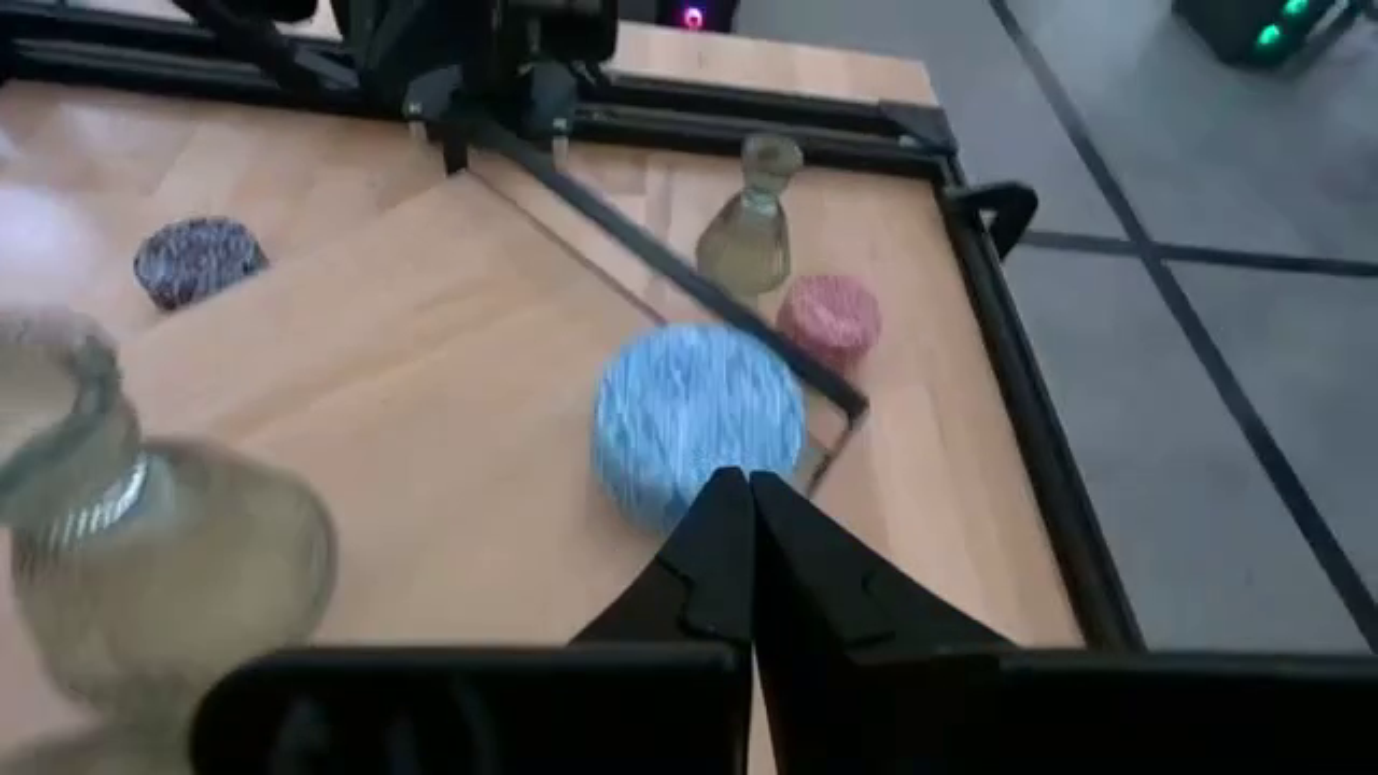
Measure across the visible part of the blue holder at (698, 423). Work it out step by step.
Real size ≈ 6.6 cm
Edges: (593, 453), (802, 385)
Apparent size = √((802 − 593)² + (453 − 385)²) = 220 px
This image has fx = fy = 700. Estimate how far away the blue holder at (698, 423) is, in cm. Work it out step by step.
Distance = focal length × real size / apparent size = 700 × 6.6 / 220 = 21.0 cm
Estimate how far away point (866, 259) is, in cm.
53.2
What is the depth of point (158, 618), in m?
0.15
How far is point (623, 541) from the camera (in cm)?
21.5
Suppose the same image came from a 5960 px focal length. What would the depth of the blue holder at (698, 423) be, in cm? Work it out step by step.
Distance = focal length × real size / apparent size = 5960 × 6.6 / 220 = 178.8 cm
